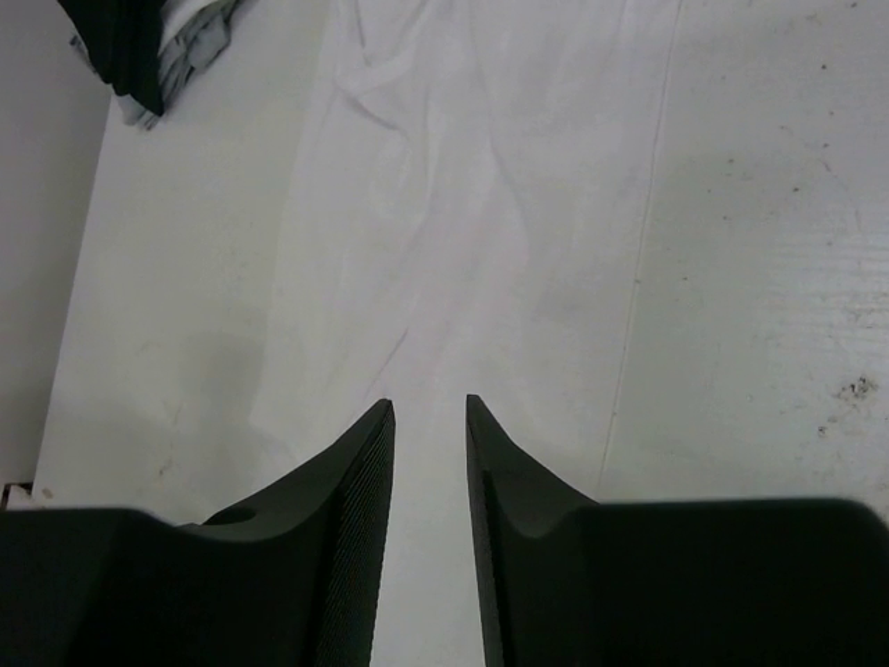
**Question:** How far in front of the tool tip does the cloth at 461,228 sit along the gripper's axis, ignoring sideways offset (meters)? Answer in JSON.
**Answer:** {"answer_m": 0.151}

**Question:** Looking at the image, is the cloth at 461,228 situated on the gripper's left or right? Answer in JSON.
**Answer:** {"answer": "right"}

